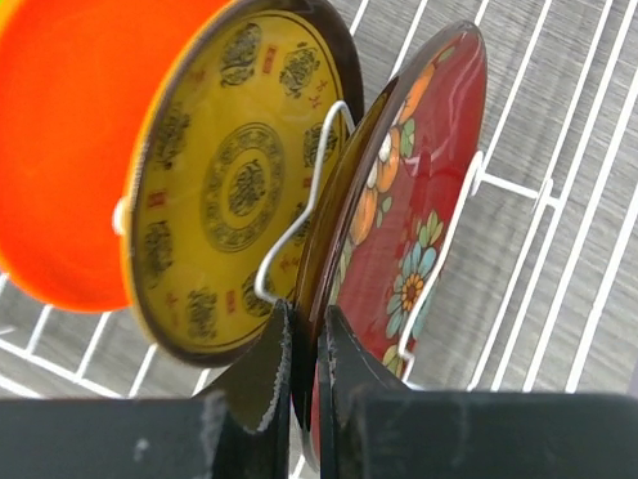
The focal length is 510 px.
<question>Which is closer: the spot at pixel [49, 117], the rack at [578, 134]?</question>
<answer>the spot at pixel [49, 117]</answer>
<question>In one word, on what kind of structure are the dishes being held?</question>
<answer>Rack</answer>
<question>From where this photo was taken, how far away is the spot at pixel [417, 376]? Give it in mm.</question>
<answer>approximately 260 millimeters</answer>
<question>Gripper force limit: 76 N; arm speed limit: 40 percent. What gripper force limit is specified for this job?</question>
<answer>The specified gripper force limit is 76 N.</answer>
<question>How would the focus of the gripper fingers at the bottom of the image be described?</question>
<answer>Somewhat blurry</answer>
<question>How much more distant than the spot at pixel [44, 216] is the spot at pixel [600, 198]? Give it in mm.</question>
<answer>approximately 89 millimeters</answer>
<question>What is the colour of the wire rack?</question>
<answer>White</answer>
